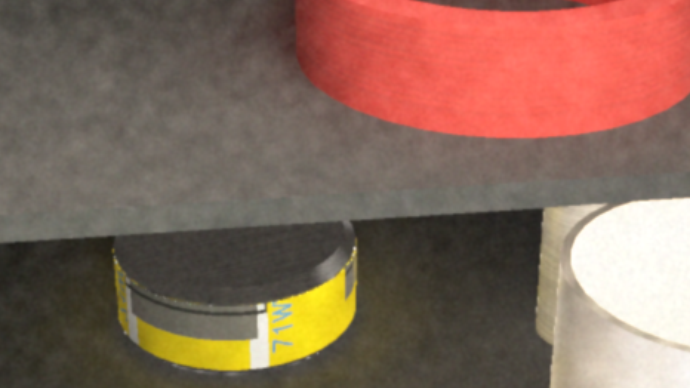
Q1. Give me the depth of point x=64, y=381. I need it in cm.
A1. about 52.4 cm

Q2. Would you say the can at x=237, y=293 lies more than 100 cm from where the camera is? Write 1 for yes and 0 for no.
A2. 0

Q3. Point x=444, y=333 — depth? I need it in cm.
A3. about 54.9 cm

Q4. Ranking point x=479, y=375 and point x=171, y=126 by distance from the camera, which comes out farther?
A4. point x=479, y=375

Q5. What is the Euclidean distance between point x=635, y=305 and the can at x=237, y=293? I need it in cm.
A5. about 12.9 cm

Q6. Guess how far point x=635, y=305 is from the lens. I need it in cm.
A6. about 47.4 cm

